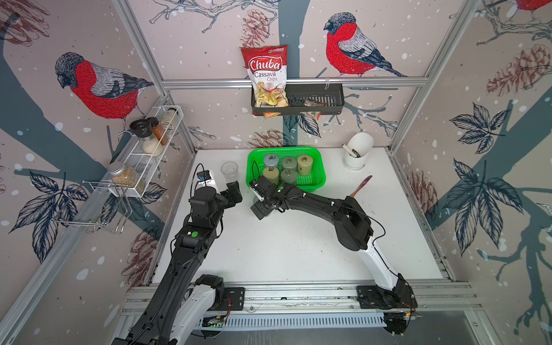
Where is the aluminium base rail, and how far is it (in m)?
(300, 297), 0.757 m
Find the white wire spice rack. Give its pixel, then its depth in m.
(131, 176), 0.623 m
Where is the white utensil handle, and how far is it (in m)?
(351, 152), 1.061 m
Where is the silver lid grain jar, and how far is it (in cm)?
(126, 176), 61.1 cm
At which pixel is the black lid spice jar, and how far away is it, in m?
(142, 128), 0.689 m
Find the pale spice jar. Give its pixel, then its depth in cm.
(168, 116), 87.5 cm
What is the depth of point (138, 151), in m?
0.76
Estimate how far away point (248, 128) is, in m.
1.18
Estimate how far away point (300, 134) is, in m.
1.21
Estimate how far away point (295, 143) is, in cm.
125.8
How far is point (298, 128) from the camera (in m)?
1.19
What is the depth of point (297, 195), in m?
0.65
